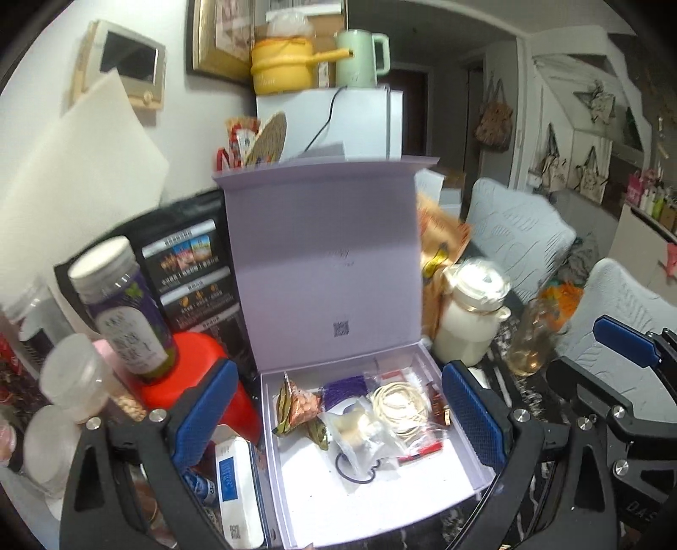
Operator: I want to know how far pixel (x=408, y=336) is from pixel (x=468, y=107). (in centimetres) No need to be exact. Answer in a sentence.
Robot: The segment joining pixel (x=408, y=336) and pixel (x=468, y=107) has a length of 311 cm.
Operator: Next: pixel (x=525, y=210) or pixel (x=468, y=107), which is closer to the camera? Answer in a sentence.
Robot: Out of pixel (x=525, y=210) and pixel (x=468, y=107), closest to the camera is pixel (x=525, y=210).
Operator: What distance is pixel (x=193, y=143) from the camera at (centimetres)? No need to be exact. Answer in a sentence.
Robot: Seen from the camera, pixel (x=193, y=143) lies at a depth of 50 cm.
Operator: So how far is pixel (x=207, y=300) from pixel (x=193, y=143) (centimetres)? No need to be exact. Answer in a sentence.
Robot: As the crow flies, pixel (x=207, y=300) to pixel (x=193, y=143) is 49 cm.
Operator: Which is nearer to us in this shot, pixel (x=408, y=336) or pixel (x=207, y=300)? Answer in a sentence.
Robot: Looking at pixel (x=408, y=336) and pixel (x=207, y=300), what sits nearer the lens is pixel (x=207, y=300).
